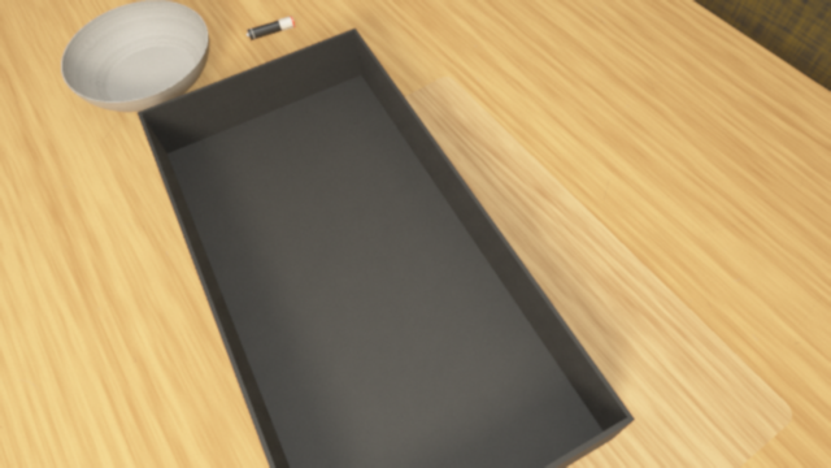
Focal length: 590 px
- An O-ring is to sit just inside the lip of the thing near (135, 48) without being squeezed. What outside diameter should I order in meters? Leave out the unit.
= 0.12
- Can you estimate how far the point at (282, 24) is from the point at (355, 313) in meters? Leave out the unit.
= 0.30
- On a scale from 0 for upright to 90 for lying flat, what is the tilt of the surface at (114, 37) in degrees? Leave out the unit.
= 39
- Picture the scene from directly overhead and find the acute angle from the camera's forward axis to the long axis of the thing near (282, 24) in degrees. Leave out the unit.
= 72
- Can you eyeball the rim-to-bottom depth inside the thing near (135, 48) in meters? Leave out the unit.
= 0.03
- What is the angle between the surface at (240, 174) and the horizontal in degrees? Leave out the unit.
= 0
